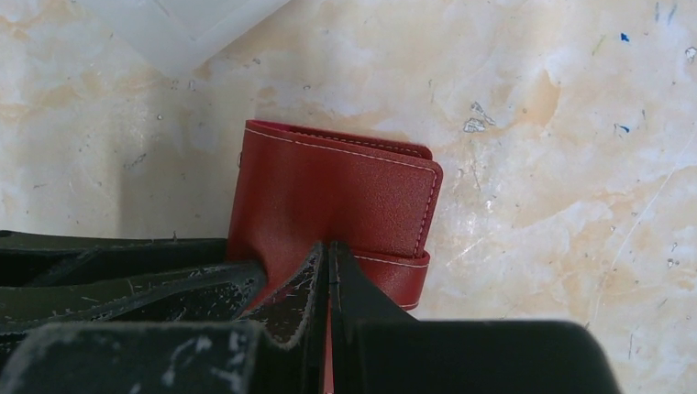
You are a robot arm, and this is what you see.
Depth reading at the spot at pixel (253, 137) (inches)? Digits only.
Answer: 5.8
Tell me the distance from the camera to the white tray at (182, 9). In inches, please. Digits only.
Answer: 4.5
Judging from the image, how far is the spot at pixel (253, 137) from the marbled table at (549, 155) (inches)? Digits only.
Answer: 4.6
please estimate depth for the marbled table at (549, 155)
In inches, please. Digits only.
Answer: 6.3
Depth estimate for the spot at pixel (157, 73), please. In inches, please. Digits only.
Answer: 6.2
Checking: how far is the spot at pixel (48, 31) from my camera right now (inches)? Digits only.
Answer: 6.1
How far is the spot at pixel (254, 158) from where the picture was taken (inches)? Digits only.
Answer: 5.9
